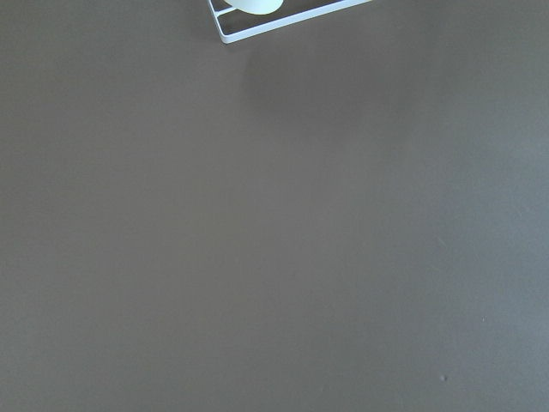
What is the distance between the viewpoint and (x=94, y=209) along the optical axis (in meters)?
0.37

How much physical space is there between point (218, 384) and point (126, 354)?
0.291ft

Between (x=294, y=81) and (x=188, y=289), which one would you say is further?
(x=294, y=81)

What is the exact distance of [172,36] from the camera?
1.280 feet

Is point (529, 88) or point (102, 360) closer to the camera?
point (102, 360)

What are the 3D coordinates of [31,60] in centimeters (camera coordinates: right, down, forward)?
(-22.9, -13.9, 37.3)

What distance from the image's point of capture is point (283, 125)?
39.6cm

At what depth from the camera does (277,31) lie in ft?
1.32

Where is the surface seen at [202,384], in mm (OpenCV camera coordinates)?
(-68, 163, 371)

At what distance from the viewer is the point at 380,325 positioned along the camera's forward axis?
0.39m

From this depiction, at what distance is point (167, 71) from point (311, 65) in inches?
5.62

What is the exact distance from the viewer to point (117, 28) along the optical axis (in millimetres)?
385

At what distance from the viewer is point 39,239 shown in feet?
1.20

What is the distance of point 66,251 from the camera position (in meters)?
0.37

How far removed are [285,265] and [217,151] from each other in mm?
129

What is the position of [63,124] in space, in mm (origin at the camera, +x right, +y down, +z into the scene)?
(-198, -78, 373)

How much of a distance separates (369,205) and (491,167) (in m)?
0.14

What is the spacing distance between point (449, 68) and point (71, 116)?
0.38m

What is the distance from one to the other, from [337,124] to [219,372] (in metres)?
0.27

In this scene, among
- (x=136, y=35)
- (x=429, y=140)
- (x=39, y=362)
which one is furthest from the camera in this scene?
(x=429, y=140)

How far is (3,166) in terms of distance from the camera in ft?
1.20

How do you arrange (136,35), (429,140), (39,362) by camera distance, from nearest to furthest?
1. (39,362)
2. (136,35)
3. (429,140)
